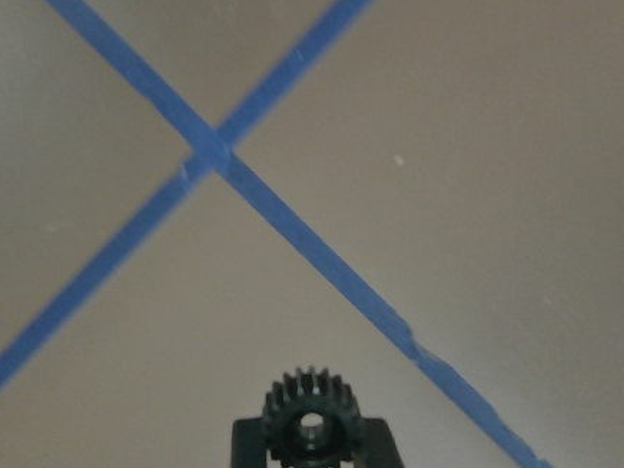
the depth at the spot at pixel <120, 43>? Tell me briefly.
237 millimetres.
How far away does the spot at pixel <46, 3> sit from the point where this was shot? Tell me briefly.
I'd estimate 232 millimetres.
what depth is the spot at pixel <2, 351> at
Tell me briefly.
Somewhere near 260 millimetres.
how far between the spot at pixel <2, 351> and the spot at pixel <391, 193>
Tell me briefly.
That's roughly 167 millimetres.
Give me the range from the camera to the spot at pixel <150, 272>. Tell me briefly.
Close to 257 millimetres.
For this image, determine the depth of the spot at pixel <292, 83>. Tell me briefly.
It's 245 millimetres away.
depth from camera for the spot at pixel <391, 193>
Tell me briefly.
Maybe 257 millimetres.
What's the distance to the spot at pixel <558, 33> from the camera position? Tell me briefly.
Somewhere near 248 millimetres.
